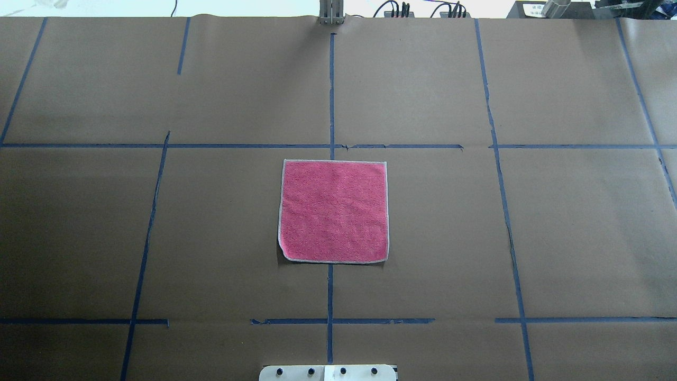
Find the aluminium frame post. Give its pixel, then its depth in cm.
(331, 11), 99.0 cm
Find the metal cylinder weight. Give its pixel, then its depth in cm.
(552, 9), 107.7 cm
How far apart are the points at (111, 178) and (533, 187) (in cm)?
98.3
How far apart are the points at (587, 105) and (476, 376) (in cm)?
71.9
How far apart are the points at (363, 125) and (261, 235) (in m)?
0.362
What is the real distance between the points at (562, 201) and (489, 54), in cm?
43.2
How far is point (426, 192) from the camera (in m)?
0.855
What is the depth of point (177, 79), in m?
0.960
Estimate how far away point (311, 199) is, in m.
0.846
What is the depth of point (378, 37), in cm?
102.1
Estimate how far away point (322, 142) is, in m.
0.899
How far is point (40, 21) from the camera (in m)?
1.024
